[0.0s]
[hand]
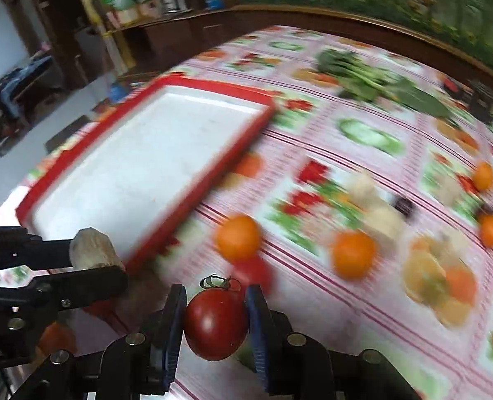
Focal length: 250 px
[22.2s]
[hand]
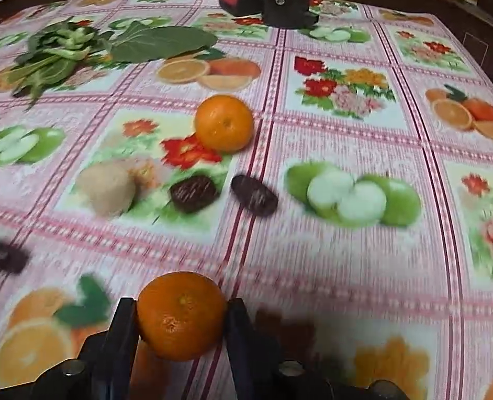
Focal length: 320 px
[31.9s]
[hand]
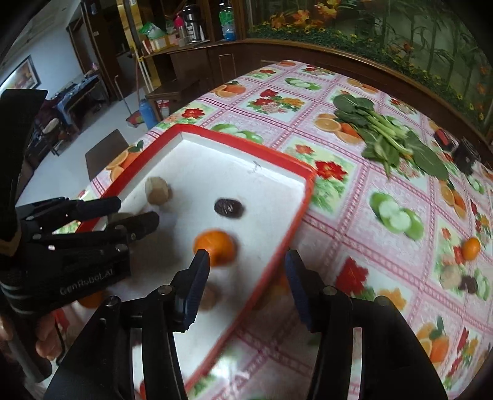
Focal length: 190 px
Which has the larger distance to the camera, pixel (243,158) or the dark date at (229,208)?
Probably pixel (243,158).
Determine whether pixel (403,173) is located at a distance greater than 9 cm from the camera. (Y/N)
Y.
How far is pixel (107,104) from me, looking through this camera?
I'd estimate 246 cm.
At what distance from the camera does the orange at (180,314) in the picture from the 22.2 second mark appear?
I'd estimate 10 cm.
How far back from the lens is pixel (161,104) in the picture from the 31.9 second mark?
Around 141 cm.
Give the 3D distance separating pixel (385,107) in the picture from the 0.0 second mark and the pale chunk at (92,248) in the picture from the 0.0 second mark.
Roughly 37 cm.
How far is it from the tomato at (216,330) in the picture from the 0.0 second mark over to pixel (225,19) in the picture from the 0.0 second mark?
Estimated: 156 cm.
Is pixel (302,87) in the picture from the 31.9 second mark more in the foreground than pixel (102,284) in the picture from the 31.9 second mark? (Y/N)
N.
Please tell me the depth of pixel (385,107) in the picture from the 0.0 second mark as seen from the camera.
Around 30 cm.
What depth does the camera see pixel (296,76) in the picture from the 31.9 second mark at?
Roughly 37 cm.
